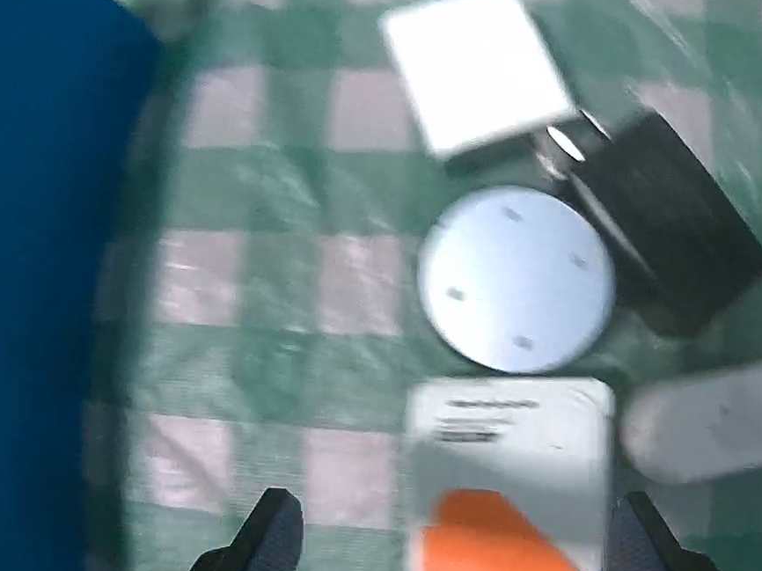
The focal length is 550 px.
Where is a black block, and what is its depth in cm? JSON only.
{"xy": [669, 221], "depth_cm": 14.8}
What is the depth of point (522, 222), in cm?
16.2
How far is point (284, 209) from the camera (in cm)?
18.9
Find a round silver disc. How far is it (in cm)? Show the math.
Position in the image: (516, 278)
Opposite edges: (430, 233), (603, 328)
Size in pixels = √((603 - 430)² + (328 - 233)²) = 197 px
Actual size ≈ 6.0 cm
Distance from the camera = focal length × actual size / size in pixels = 550 × 6.0 / 197 = 16.8 cm
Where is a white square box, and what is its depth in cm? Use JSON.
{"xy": [480, 70], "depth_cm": 16.3}
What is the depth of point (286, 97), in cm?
18.9
